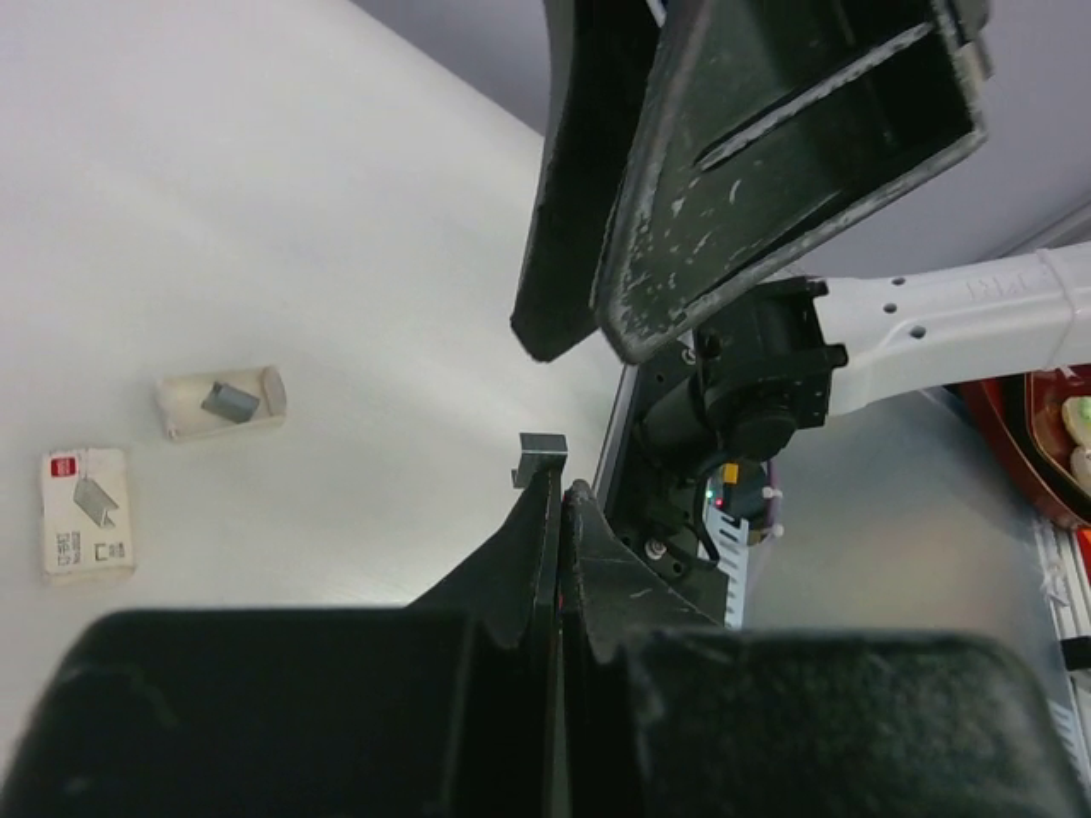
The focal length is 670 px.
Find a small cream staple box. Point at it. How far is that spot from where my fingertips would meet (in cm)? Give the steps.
Where the fingertips would meet: pixel (558, 495), depth ≈ 14.9 cm
Small cream staple box: pixel (86, 481), depth ≈ 27.7 cm
Ahead = object depth - fingertip depth = 27.7 - 14.9 = 12.8 cm
Right of the fingertips ≈ -19.8 cm
Down from the fingertips ≈ 1.1 cm
Distance = √(ahead² + right² + down²) = √(12.8² + (-19.8)² + 1.1²) = 23.6 cm
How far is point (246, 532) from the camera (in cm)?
31.7
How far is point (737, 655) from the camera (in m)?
0.03
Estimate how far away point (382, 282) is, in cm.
42.7
